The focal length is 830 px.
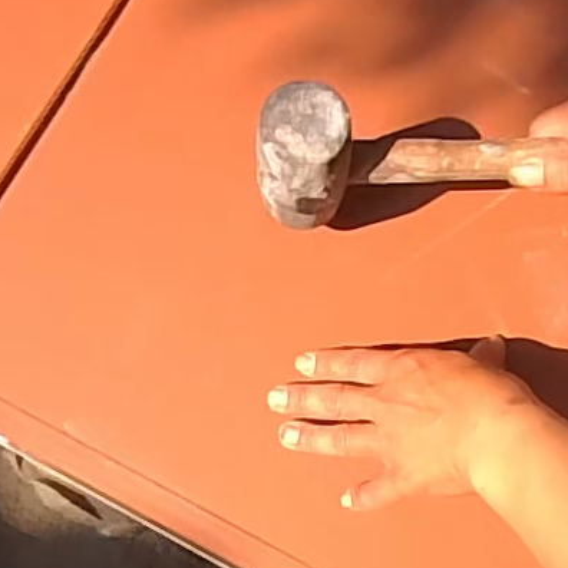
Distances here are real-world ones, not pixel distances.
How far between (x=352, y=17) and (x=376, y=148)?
4.35 inches

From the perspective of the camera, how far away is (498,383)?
450 millimetres

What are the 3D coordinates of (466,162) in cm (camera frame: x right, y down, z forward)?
(11.1, -7.2, 51.0)

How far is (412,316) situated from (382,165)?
4.46 inches

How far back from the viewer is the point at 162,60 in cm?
62.5

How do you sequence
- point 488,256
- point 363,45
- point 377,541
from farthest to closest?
point 363,45 → point 488,256 → point 377,541

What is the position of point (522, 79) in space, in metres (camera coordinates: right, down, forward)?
(0.178, -0.150, 0.631)

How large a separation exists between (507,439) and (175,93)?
352mm

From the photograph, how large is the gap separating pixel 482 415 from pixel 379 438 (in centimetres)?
8.1

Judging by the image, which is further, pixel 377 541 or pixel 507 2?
pixel 507 2

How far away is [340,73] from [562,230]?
0.198 metres

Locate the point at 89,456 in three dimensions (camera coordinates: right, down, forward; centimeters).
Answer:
(-12.8, 11.5, 54.4)

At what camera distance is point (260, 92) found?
2.051 feet

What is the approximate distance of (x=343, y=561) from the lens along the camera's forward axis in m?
0.521

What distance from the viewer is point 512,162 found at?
508 mm

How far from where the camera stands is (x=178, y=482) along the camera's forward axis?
53.5cm

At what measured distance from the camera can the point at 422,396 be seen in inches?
18.46

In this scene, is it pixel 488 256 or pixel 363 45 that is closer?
pixel 488 256

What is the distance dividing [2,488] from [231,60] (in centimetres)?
34.4

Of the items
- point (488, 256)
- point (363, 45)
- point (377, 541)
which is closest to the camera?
point (377, 541)

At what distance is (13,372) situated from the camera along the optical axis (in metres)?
0.567

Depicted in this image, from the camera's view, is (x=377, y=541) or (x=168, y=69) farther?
(x=168, y=69)

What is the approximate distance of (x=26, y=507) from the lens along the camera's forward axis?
553 mm
